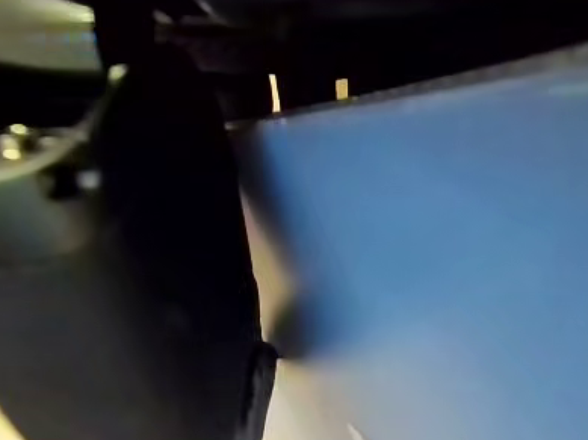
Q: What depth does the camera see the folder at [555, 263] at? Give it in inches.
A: It's roughly 1.5 in from the lens.
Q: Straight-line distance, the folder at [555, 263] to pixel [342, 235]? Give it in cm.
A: Straight line: 2.8 cm.
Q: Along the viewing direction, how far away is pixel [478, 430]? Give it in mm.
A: 58 mm or so.
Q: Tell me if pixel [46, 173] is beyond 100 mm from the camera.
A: No.
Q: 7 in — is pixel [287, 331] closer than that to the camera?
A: Yes.
